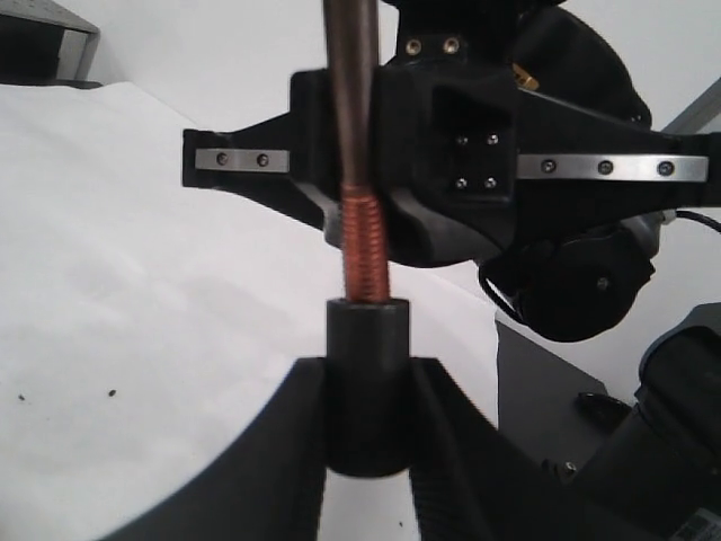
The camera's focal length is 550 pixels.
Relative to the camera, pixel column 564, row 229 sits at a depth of 6.1 inches.
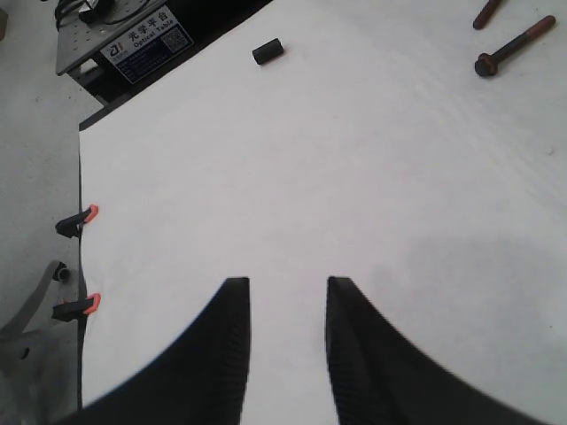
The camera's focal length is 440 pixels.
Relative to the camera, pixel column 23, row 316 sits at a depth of 45.9 inches.
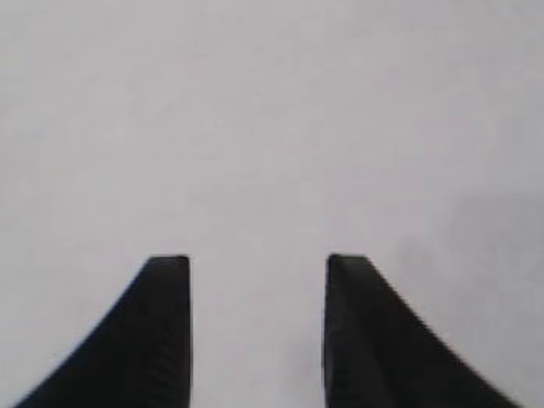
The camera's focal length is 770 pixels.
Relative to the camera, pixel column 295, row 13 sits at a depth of 16.5 inches.
